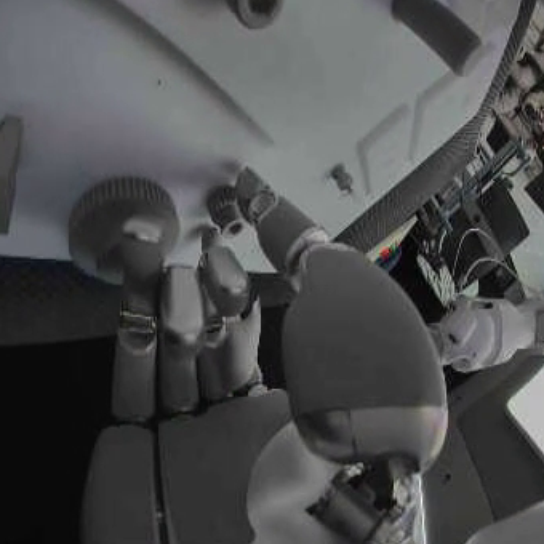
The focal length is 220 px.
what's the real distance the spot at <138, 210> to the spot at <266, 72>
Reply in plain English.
My estimate is 0.07 metres.
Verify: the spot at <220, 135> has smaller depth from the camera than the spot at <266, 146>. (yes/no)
Yes
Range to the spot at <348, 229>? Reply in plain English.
0.34 metres from the camera.
